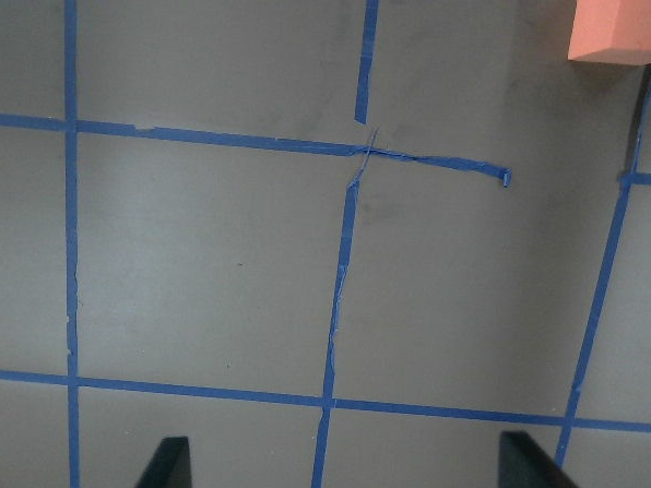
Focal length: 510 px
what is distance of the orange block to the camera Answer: It's 14.4 inches away.
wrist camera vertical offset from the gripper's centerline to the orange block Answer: Around 8.1 inches up, I think.
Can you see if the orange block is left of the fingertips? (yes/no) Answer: No
